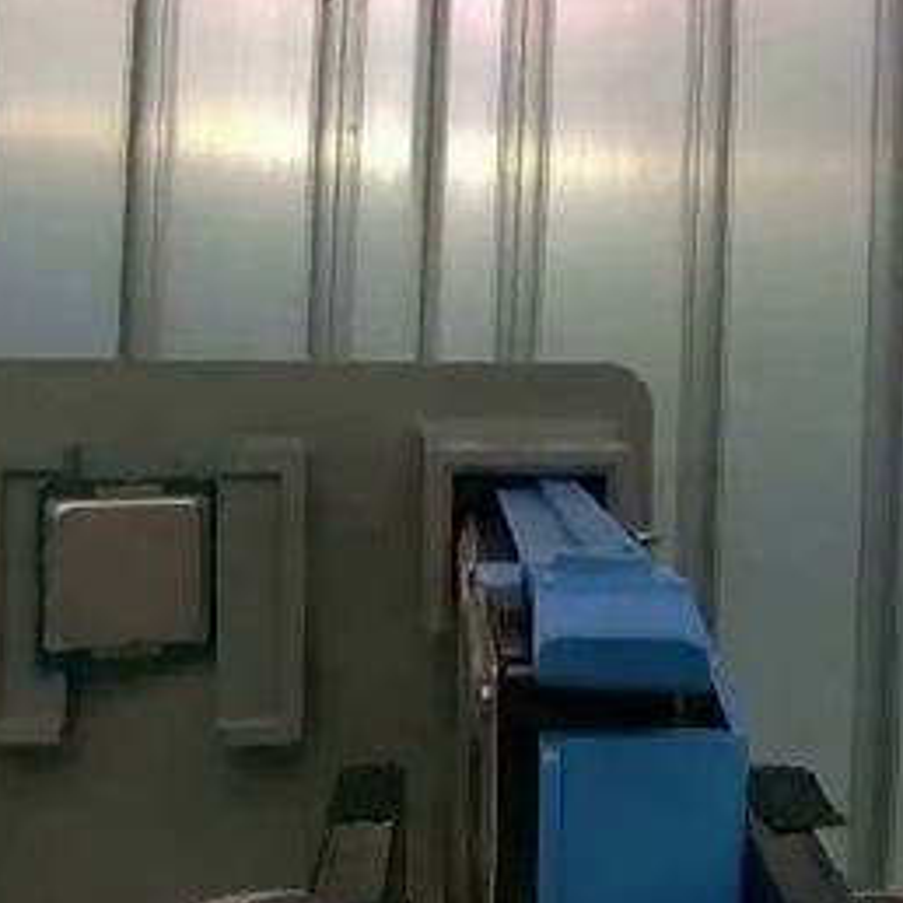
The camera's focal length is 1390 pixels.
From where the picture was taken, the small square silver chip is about two hundred seventy-five millimetres away.
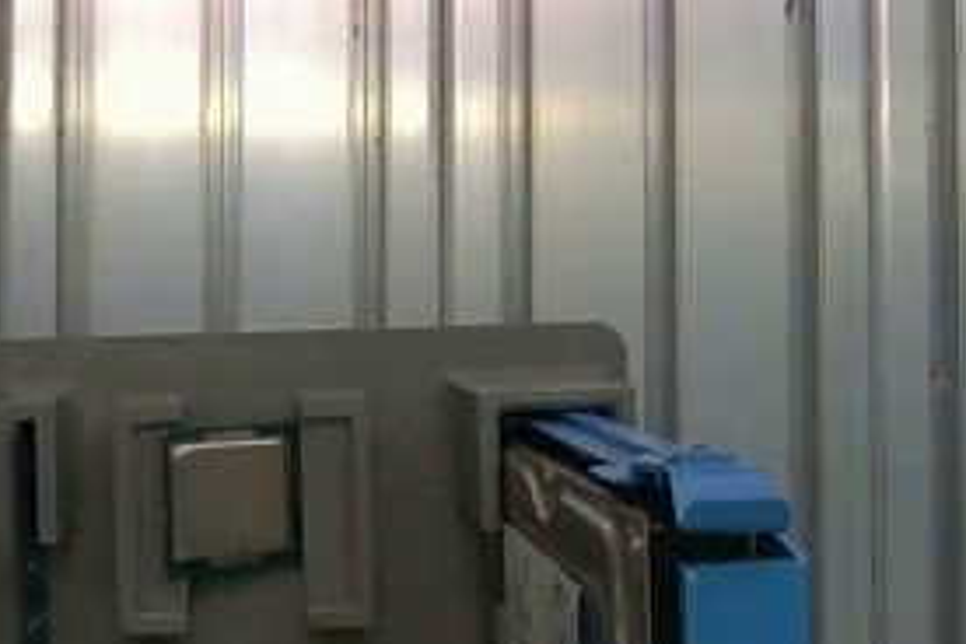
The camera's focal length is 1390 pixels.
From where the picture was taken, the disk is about two hundred nineteen millimetres away.
